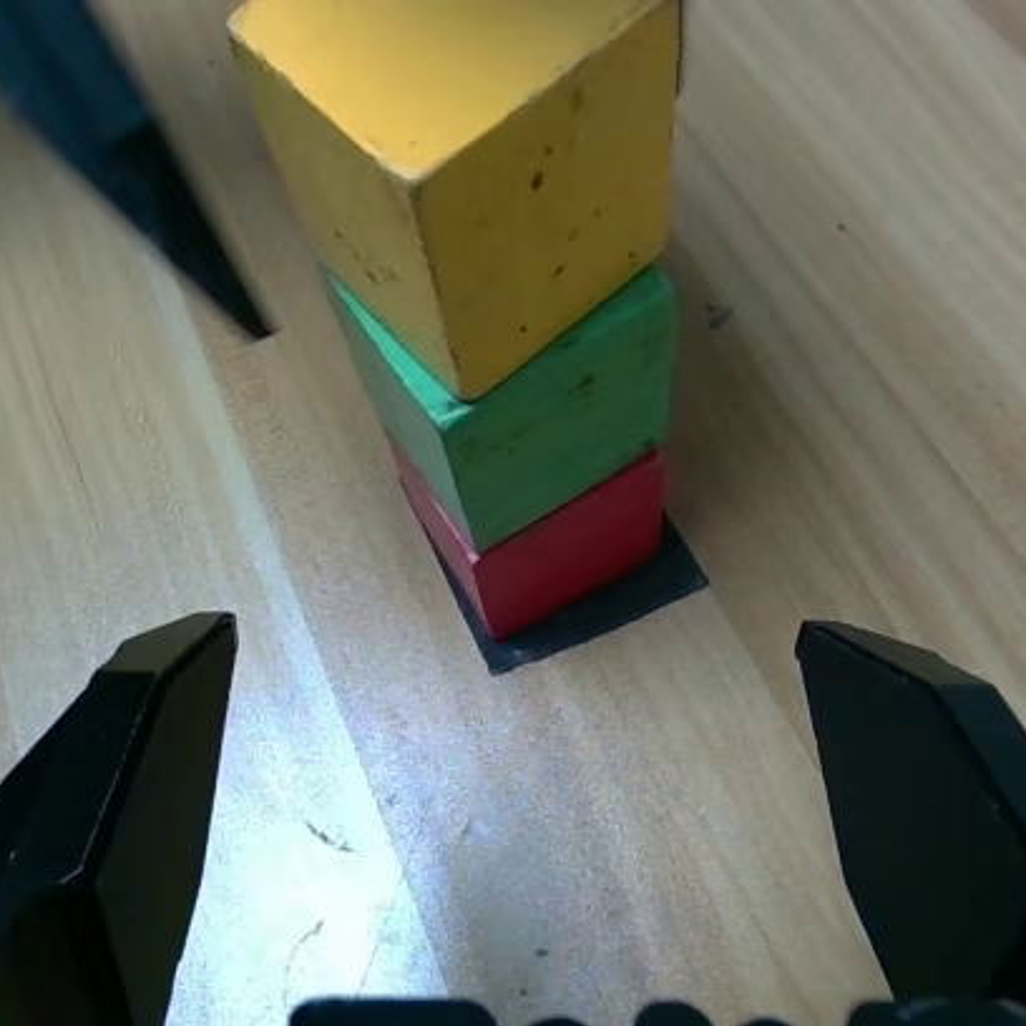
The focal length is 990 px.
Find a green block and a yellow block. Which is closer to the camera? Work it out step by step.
Green block: at (511, 453), depth ≈ 15.7 cm
Yellow block: at (474, 149), depth ≈ 10.8 cm
Comparison: 10.8 < 15.7
Closer: yellow block
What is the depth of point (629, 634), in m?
0.20
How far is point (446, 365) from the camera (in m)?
0.14
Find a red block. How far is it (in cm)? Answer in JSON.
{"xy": [602, 534], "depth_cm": 19.1}
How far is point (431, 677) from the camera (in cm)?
20.6
